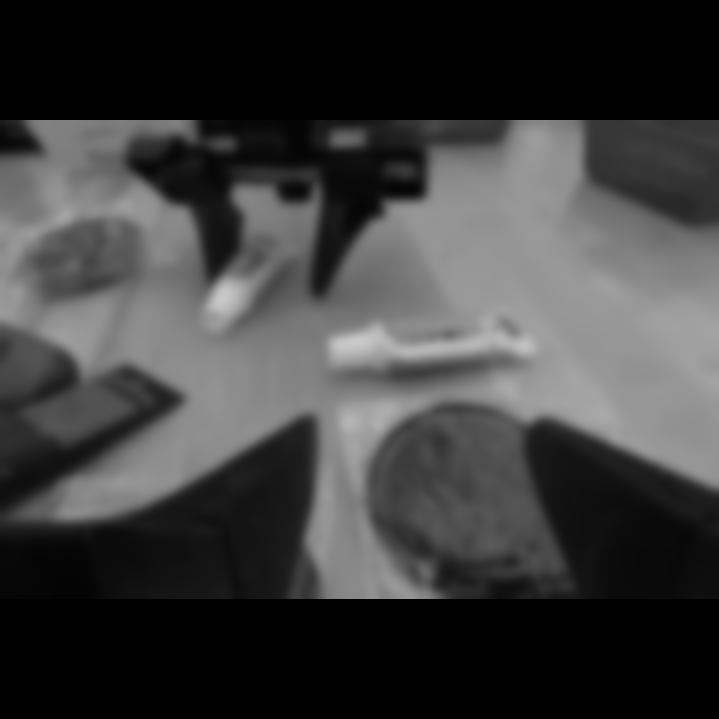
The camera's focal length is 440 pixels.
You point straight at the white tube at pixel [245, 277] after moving 85 mm left and 12 mm up.
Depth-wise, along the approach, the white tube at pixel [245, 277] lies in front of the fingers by 157 mm.
